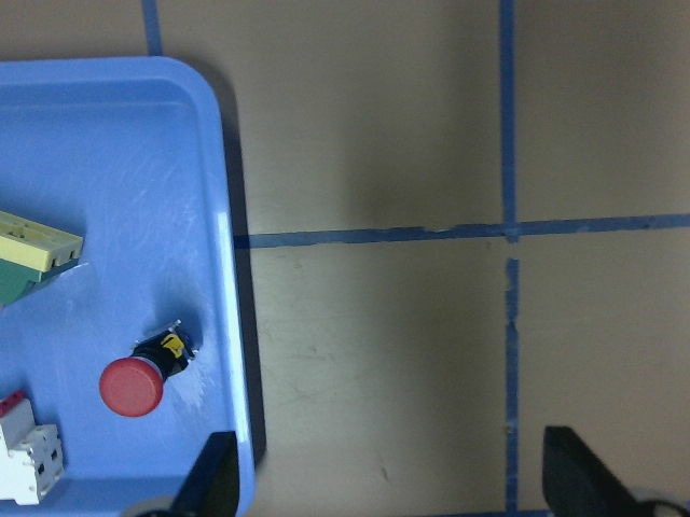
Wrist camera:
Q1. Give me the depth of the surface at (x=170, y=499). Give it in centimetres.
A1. 38.3 centimetres

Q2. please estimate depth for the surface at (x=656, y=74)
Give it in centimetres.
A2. 34.3 centimetres

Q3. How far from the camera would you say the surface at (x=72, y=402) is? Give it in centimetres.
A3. 38.5 centimetres

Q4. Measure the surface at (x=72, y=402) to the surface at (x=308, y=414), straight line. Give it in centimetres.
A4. 18.3 centimetres

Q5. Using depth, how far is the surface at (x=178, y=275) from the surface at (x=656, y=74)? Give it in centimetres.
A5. 36.6 centimetres

